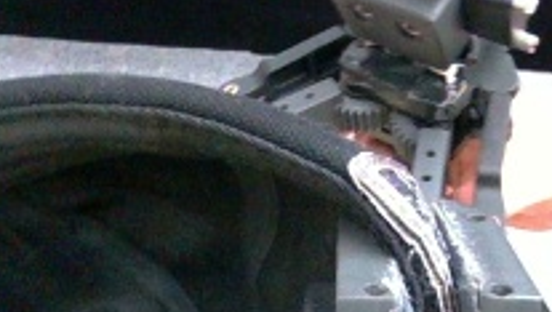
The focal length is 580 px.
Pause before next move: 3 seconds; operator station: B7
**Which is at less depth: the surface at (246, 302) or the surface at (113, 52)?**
the surface at (246, 302)

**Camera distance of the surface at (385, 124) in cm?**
21.1 cm

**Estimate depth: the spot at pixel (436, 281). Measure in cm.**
8.3 cm

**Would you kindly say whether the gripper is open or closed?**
I'm afraid it's hard to tell, because part of the gripper is hidden from view.

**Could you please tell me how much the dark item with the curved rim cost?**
Sorry, the photo can't show that.

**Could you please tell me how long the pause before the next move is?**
The pause before the next move is 3 seconds.

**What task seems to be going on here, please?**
The robot seems to be handling a dark item with a curved, fabric-like rim.

